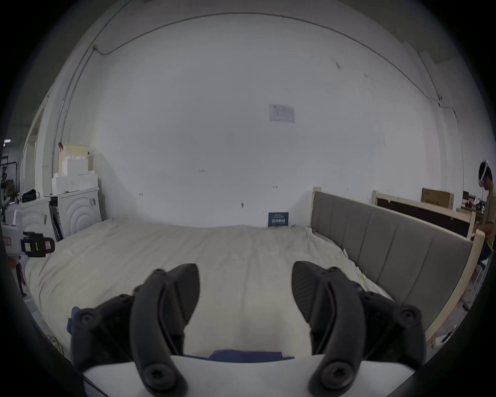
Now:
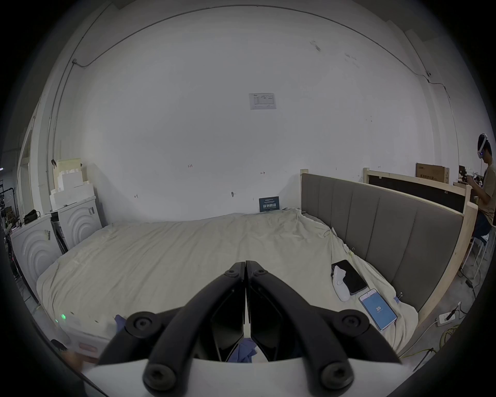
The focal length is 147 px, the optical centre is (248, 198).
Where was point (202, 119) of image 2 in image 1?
[220, 124]
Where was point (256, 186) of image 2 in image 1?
[266, 200]
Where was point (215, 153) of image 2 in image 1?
[229, 161]
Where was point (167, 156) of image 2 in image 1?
[179, 157]
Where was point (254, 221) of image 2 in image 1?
[263, 236]
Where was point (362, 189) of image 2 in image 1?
[380, 213]
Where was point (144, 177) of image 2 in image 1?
[152, 175]
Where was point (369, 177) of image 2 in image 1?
[378, 200]
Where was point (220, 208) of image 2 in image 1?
[228, 218]
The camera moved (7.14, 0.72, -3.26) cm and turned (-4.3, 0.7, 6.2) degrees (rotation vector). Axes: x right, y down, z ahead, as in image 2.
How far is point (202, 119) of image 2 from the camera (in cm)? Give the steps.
Match in image 1: (220, 124)
Lens distortion: too large to triangulate
Depth ≈ 109.9 cm
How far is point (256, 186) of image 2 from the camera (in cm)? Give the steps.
Match in image 1: (266, 200)
Lens distortion: small
Without the rotation = (266, 200) rotated by (4.3, -0.7, -6.2) degrees = (264, 187)
Parallax in x = 264 − 256 = 8 px, too small to triangulate
Depth ≈ 125.7 cm
